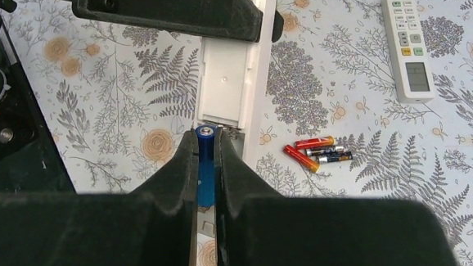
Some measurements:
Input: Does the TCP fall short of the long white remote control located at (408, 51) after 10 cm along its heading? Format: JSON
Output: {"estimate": true}
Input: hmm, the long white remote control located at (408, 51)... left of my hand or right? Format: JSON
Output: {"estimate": "right"}
